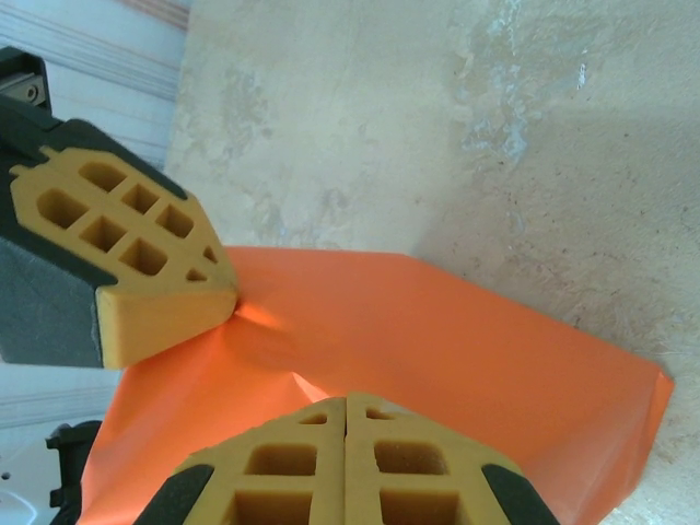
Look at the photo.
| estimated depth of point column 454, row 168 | 262 mm |
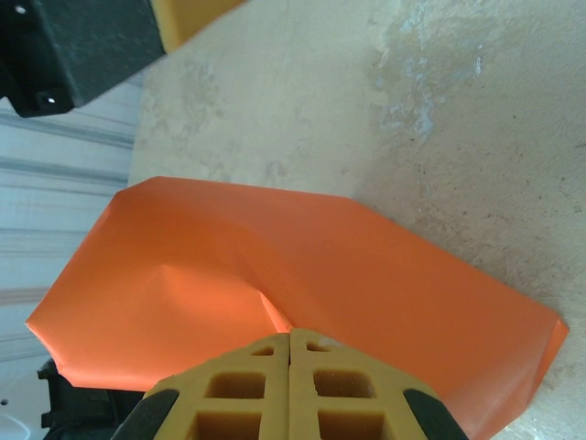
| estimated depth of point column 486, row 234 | 203 mm |
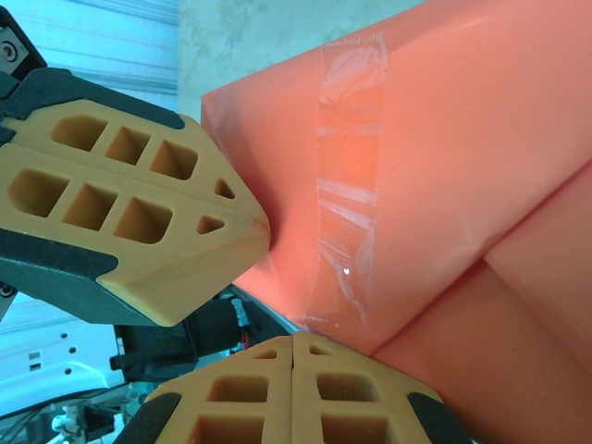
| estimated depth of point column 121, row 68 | 597 mm |
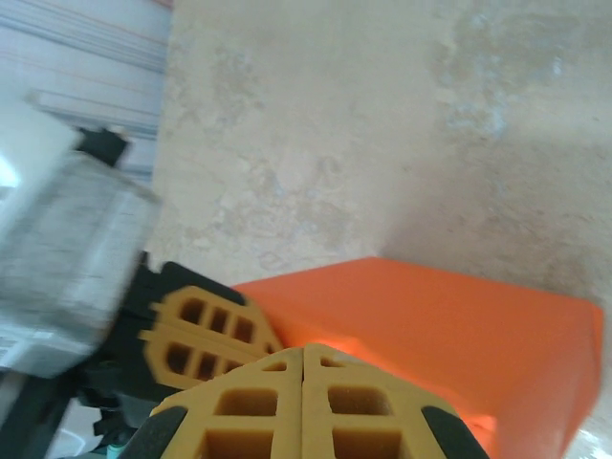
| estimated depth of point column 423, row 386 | 116 mm |
